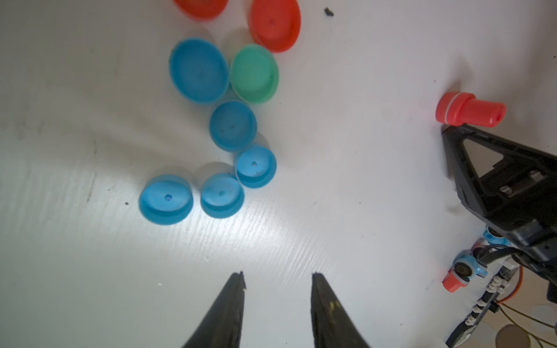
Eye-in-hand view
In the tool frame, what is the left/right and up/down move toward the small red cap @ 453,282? Right by 0.301 m, down by 0.218 m.
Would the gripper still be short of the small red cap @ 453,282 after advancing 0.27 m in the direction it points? No.
